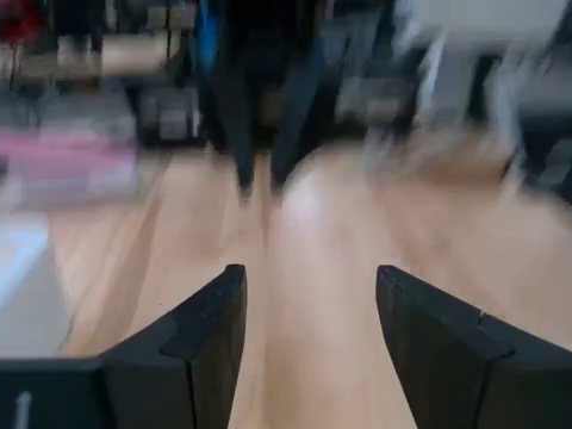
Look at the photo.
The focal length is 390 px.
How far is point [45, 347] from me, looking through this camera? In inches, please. 10.8 in or so.
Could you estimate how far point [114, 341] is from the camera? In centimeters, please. Roughly 29.4 cm.
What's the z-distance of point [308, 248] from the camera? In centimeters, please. That's 38.7 cm.
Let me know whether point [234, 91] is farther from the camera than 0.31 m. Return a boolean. False
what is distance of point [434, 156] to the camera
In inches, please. Maybe 19.5 in.
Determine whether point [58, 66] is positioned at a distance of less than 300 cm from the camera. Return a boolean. True
